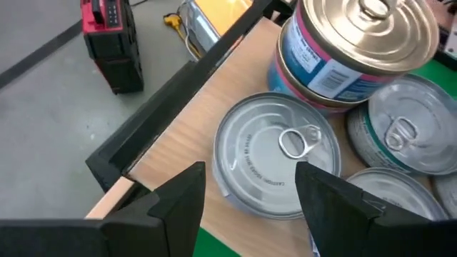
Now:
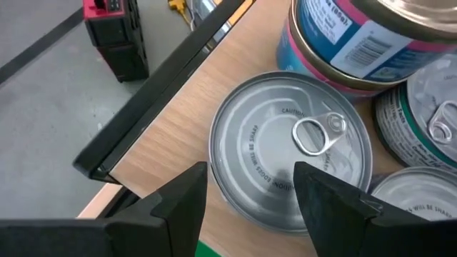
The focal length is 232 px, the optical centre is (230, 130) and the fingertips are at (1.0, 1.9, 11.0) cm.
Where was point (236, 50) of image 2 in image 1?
[234, 73]
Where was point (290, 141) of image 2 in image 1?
[277, 147]
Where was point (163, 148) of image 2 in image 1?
[174, 153]
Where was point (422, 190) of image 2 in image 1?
[381, 186]
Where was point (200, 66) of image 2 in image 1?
[203, 86]
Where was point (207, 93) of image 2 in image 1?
[210, 108]
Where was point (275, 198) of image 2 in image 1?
[265, 191]
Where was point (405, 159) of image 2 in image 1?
[370, 162]
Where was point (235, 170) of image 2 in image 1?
[234, 170]
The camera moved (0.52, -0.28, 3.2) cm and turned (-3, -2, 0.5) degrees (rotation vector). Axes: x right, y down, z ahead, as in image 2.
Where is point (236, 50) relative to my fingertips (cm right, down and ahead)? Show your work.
Same point in image 1: (234, 73)
Lens distortion: small
With the camera's turn undone = (234, 73) rotated by (3, 2, -0.5) degrees = (242, 60)
Parallax in y = 60 − 50 = 10 px
Pixels from centre = 60 − 130 = -70 px
Depth = (focal length × move down − pixels from centre × move ahead) / parallax = (232 × (-0.28) − (-70) × 3.2) / 10 = (-64.96 − (-224)) / 10 = 159.04 / 10 = 15.9 cm
Right of the camera = (x − centre x) × depth / focal length = (236 − 230) × 15.9 / 232 = 0.4 cm
Down from the camera = (y − centre y) × depth / focal length = (50 − 130) × 15.9 / 232 = -5.5 cm
From the fingertips = (right, down, depth) − fingertips = (0.4, -5.5, 15.9) − (1.0, 1.9, 11.0) = (-0.6, -7.4, 4.9) cm
Is that point where the fingertips would close? no
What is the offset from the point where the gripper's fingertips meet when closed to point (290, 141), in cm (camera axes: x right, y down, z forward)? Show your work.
Same point in image 1: (277, 147)
Lens distortion: small
With the camera's turn undone = (277, 147) rotated by (3, 2, -0.5) degrees = (285, 134)
Parallax in y = 134 − 141 = -7 px, too small to triangulate
Depth ≈ 12.1 cm
Right of the camera = (x − centre x) × depth / focal length = (290 − 230) × 12.1 / 232 = 3.1 cm
Down from the camera = (y − centre y) × depth / focal length = (141 − 130) × 12.1 / 232 = 0.6 cm
From the fingertips = (right, down, depth) − fingertips = (3.1, 0.6, 12.1) − (1.0, 1.9, 11.0) = (2.1, -1.3, 1.1) cm
Is that point where the fingertips would close? no
